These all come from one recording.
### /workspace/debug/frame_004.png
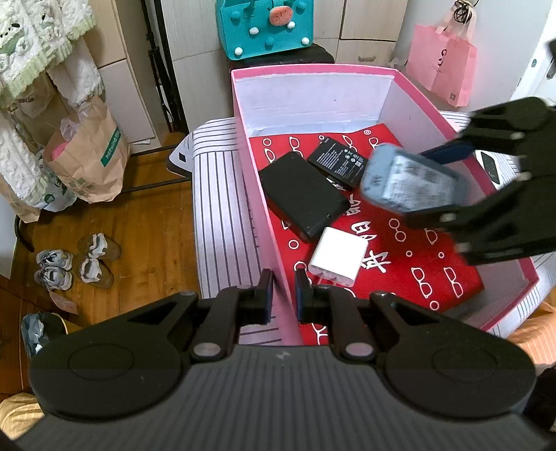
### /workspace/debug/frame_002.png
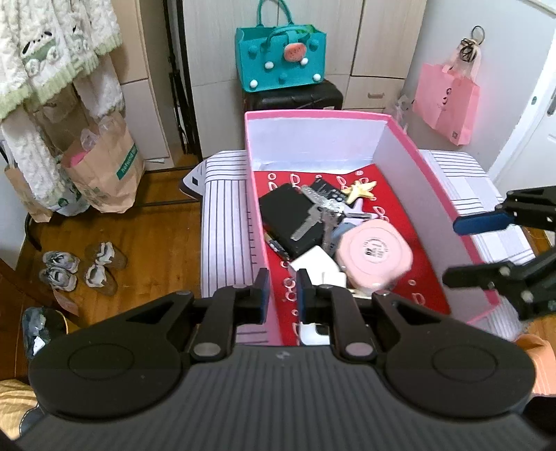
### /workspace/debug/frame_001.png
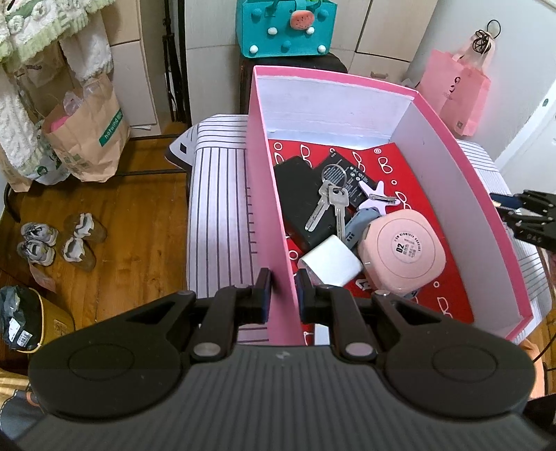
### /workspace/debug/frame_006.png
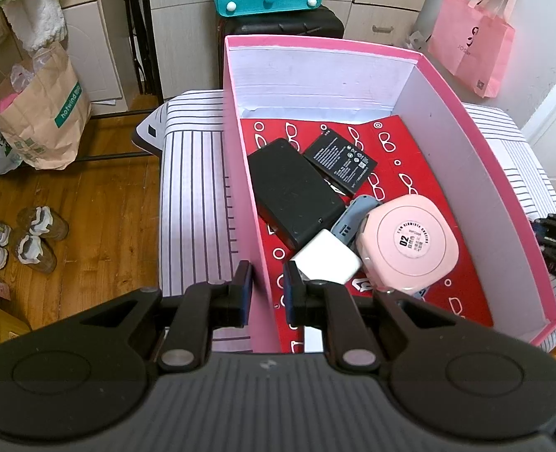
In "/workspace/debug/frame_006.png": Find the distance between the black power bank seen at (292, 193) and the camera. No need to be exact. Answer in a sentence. Its depth is about 26 cm.
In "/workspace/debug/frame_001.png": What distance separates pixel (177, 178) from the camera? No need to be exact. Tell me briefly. About 108 cm from the camera.
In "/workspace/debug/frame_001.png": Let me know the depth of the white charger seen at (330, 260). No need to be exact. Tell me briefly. Looks like 22 cm.
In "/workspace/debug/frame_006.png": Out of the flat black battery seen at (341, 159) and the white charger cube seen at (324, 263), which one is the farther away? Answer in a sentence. That's the flat black battery.
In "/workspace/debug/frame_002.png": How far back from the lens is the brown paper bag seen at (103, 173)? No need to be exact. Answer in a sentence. That's 79 cm.
